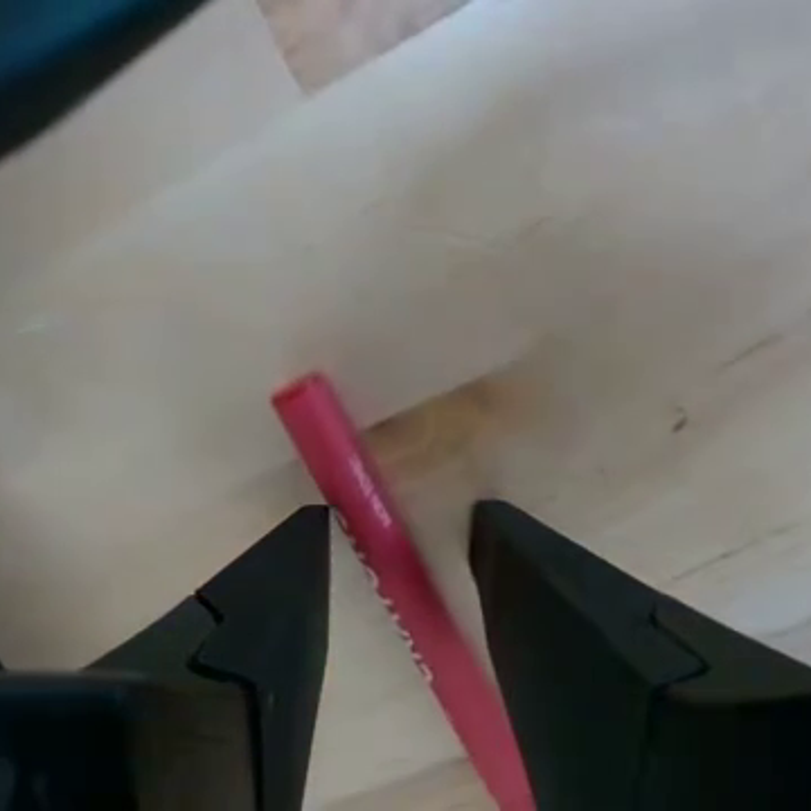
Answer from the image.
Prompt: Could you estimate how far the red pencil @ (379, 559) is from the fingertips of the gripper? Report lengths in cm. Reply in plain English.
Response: From the fingertips, the distance to the red pencil @ (379, 559) comes to 0.8 cm.

